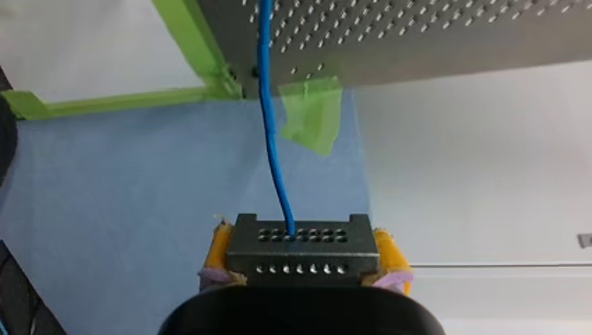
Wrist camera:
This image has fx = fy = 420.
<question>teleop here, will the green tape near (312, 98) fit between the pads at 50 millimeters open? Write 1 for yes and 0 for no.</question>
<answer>0</answer>
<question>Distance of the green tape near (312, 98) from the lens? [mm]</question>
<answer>490 millimeters</answer>
